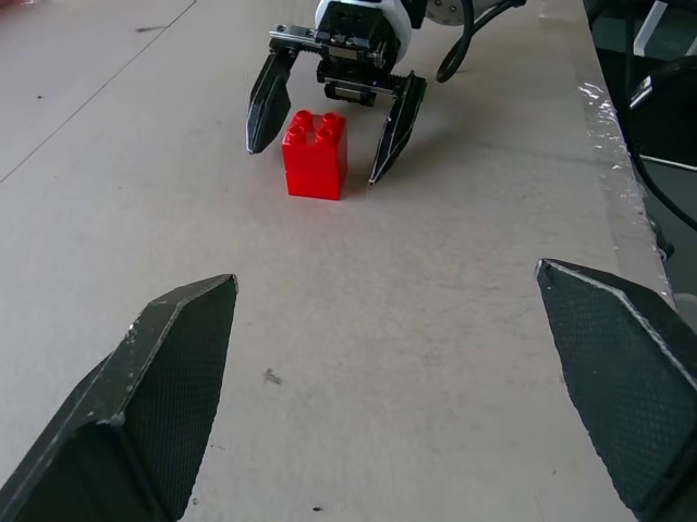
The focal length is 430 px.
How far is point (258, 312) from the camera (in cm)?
20.7
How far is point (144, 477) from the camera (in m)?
0.062
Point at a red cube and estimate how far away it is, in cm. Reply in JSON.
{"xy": [315, 156], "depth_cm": 24.4}
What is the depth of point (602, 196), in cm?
25.0
